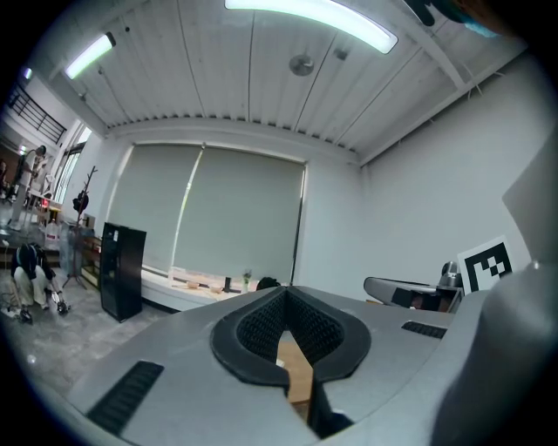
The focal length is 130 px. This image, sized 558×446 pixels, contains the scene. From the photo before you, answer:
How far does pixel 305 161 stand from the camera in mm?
2021

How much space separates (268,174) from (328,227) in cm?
118.3

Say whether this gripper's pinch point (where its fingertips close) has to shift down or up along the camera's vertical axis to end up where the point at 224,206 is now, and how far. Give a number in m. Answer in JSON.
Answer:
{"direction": "up", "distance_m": 0.266}

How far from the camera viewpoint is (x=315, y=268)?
1663 millimetres

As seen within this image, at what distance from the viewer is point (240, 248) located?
170.3 centimetres

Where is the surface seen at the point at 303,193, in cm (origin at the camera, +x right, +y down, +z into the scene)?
(31.8, -42.2, 198.0)

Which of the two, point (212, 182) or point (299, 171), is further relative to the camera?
point (299, 171)

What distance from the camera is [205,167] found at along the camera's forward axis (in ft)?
5.756

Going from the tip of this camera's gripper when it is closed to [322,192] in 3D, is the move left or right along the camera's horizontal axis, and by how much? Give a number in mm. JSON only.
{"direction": "right", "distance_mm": 558}

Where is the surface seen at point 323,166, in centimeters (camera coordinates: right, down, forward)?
(63.6, -85.2, 192.3)

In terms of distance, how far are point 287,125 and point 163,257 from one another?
2.648 meters

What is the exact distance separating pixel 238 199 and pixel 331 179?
4.673 feet

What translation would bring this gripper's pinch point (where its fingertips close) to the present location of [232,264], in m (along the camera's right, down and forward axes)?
(-0.687, 0.527, 1.543)

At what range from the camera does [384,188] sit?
5.290ft

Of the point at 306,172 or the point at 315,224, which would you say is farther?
the point at 306,172

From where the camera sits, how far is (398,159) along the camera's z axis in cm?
138.4

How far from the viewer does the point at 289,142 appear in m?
1.789

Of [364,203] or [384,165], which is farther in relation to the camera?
[364,203]

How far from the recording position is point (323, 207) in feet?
5.950

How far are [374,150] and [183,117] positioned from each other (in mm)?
3086

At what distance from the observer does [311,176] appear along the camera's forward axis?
1852 mm

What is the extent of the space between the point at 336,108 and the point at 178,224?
262.2 cm

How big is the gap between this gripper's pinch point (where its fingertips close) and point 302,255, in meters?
1.613

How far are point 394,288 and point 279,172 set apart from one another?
2.044 metres

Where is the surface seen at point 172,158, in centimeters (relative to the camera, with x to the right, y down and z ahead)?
(-181.2, -102.1, 165.7)
